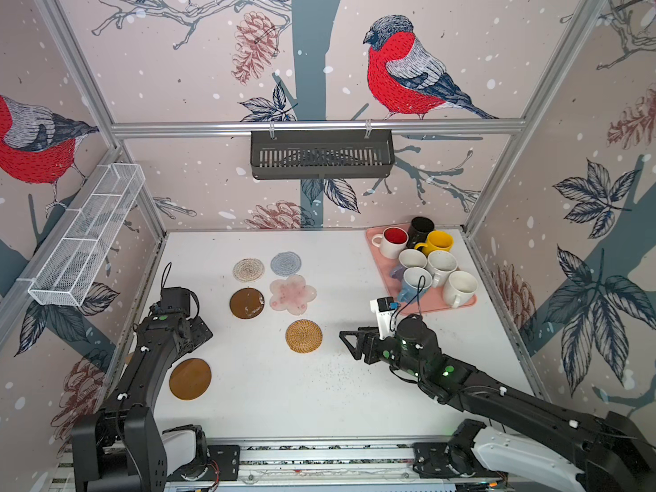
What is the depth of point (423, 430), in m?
0.80
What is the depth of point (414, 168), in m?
1.08
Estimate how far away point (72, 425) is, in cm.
79.9
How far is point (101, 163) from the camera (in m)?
0.91
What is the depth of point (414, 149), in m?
1.04
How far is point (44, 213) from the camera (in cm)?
73.6
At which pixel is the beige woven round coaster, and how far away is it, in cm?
(249, 270), 111.1 cm
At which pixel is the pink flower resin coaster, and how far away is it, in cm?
(291, 293), 105.6 cm
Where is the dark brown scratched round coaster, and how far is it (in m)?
(245, 303), 1.022 m
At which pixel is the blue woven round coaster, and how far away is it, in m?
(280, 263), 1.124 m
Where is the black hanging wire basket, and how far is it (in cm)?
(367, 154), 96.1 cm
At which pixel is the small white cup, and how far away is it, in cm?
(408, 258), 105.0 cm
